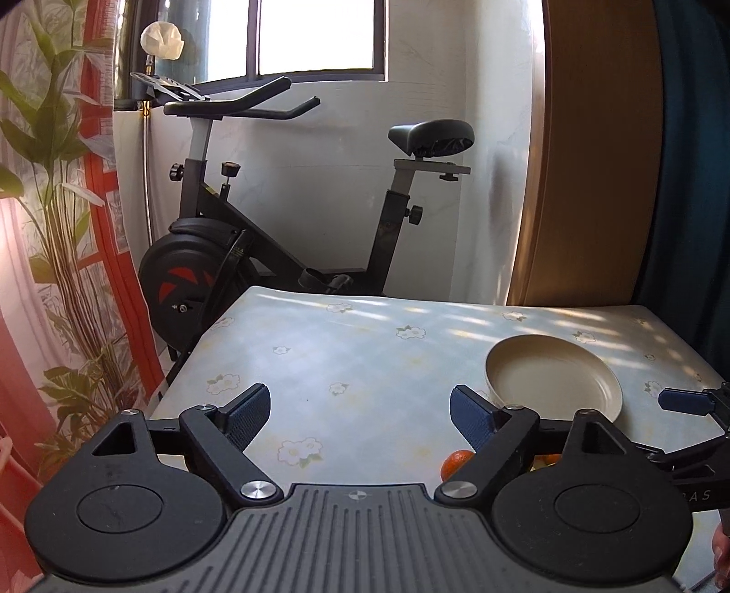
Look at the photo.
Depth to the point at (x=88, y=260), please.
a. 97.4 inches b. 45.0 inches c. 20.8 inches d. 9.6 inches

c

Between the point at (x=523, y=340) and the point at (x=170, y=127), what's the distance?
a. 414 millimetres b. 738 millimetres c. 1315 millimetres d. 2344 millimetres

c

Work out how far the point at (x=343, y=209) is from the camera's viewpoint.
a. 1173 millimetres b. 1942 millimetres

a

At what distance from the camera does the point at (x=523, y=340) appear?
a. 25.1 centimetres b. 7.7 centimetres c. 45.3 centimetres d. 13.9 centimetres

c

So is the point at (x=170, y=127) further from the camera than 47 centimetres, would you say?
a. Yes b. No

a

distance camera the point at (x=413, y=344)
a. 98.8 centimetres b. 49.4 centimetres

b

